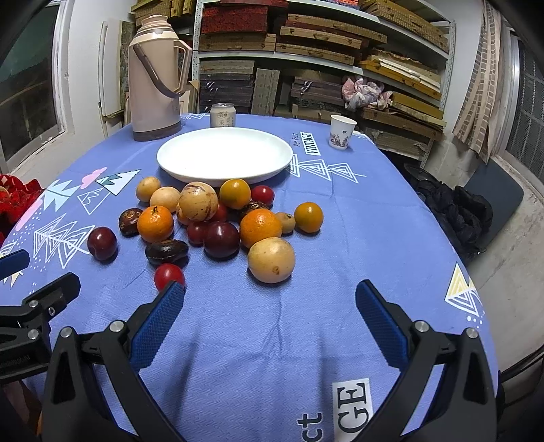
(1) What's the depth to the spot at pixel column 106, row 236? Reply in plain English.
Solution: Approximately 18.8 cm.
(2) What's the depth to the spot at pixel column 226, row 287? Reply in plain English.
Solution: Approximately 19.7 cm.
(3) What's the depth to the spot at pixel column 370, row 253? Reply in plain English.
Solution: Approximately 24.7 cm.
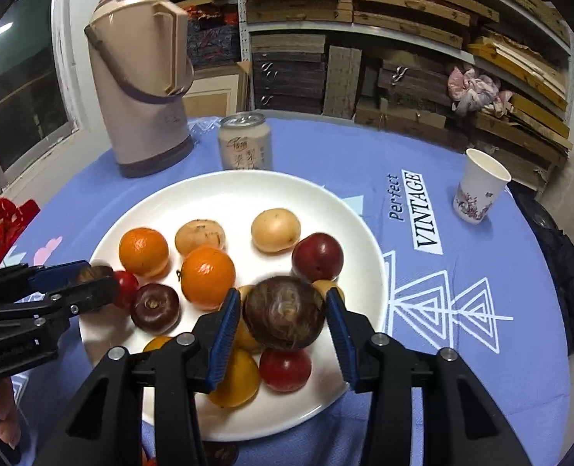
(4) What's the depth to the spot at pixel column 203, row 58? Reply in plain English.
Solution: Approximately 108.7 cm.
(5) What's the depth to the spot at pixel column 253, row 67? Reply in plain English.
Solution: Approximately 104.9 cm.
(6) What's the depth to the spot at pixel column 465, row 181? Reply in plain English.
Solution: Approximately 23.8 cm.
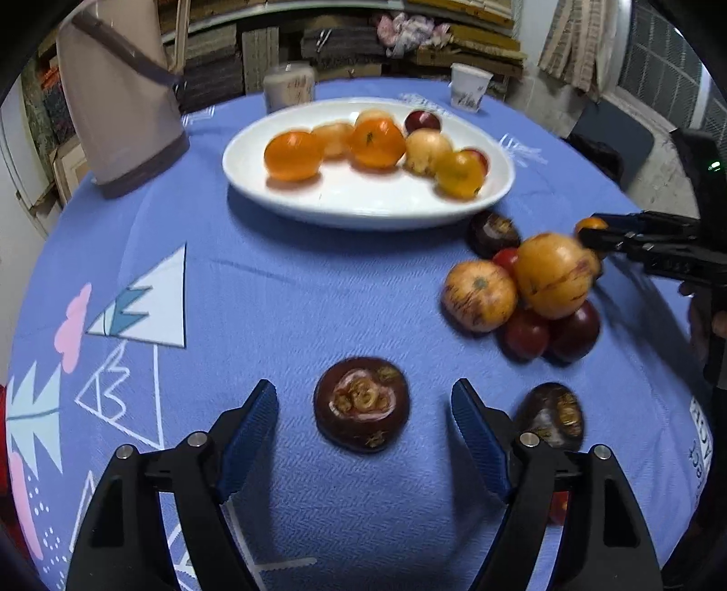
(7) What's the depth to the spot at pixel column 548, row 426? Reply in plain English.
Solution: Approximately 9.8 cm.
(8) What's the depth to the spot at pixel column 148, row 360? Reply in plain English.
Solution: Approximately 13.1 cm.
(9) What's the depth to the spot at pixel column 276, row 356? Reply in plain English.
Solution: Approximately 13.8 cm.
